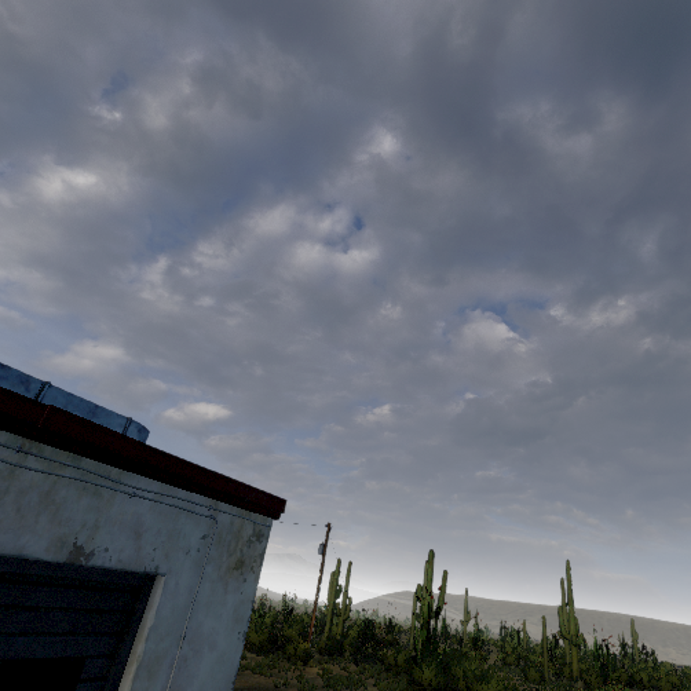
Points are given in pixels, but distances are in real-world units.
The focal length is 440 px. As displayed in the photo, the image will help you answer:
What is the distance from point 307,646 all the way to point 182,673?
26.0 meters

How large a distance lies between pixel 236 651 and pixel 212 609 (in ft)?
2.19

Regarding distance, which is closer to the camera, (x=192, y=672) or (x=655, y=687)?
(x=192, y=672)

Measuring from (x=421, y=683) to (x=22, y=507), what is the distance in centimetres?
2523

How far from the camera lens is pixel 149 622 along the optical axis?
13.8 feet

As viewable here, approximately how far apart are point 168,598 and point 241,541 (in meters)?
1.01

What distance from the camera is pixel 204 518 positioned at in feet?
15.9

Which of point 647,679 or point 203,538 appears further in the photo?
point 647,679

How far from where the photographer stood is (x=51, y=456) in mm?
3705

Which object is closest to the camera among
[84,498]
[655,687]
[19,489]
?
[19,489]

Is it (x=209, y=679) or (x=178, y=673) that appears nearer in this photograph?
(x=178, y=673)

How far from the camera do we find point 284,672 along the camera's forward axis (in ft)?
77.3

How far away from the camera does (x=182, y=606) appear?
450 cm

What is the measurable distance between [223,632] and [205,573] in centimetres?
73

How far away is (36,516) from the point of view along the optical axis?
3.56 meters

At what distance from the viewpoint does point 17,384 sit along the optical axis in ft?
15.4

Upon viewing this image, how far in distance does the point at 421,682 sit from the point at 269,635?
10.2 metres

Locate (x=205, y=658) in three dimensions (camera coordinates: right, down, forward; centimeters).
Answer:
(-141, 327, 465)

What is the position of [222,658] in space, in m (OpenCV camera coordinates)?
(-1.29, 3.41, 4.83)

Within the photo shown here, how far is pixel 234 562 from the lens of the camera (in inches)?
202

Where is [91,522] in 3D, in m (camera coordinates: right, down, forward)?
(-2.10, 1.51, 3.89)

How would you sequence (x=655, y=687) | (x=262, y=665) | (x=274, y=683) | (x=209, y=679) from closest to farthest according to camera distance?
(x=209, y=679) < (x=274, y=683) < (x=262, y=665) < (x=655, y=687)

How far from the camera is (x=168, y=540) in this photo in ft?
14.7
